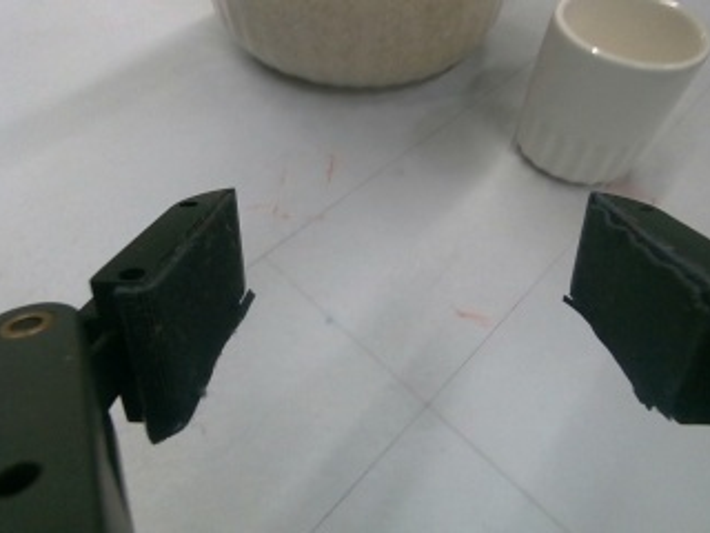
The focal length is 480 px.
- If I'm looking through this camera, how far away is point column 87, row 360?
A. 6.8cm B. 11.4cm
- A.
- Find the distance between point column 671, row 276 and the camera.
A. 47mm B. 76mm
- B.
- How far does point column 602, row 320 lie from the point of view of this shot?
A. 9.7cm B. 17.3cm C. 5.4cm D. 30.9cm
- A.
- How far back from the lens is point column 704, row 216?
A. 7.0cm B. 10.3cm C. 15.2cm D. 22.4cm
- D.
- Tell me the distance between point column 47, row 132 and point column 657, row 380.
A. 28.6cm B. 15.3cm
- A.
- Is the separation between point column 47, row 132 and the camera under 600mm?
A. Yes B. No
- A.
